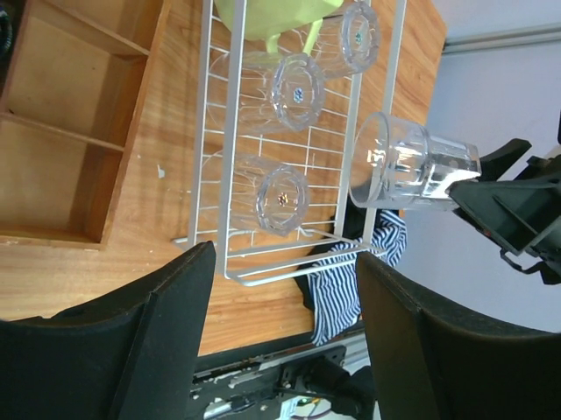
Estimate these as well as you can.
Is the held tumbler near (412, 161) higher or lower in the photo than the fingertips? In the photo, the held tumbler near (412, 161) appears higher than the fingertips.
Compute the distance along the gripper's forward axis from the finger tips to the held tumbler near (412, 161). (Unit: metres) Still 0.12 metres.
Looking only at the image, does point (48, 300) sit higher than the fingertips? No.
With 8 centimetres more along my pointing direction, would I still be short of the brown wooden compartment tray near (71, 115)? yes
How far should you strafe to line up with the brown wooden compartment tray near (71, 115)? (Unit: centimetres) Around 19 centimetres to the left.
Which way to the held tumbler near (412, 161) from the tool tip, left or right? The held tumbler near (412, 161)? right.
